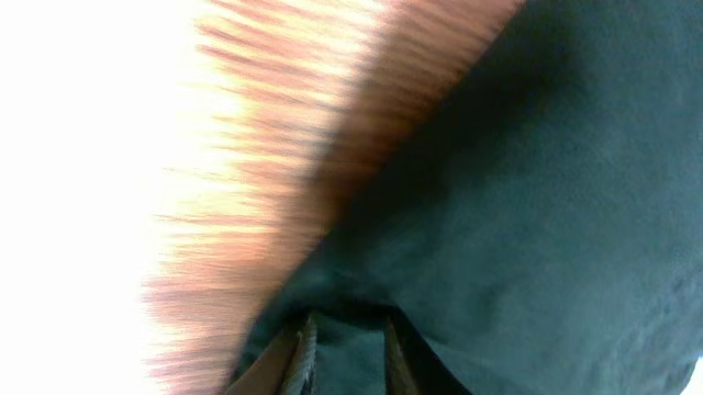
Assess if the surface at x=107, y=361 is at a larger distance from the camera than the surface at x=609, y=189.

no

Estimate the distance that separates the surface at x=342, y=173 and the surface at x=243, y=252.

about 31 mm

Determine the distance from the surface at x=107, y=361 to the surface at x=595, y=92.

about 148 mm

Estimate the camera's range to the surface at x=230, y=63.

about 69 mm

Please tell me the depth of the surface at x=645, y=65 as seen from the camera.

about 106 mm

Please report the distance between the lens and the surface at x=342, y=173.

about 88 mm

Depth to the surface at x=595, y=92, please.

about 102 mm

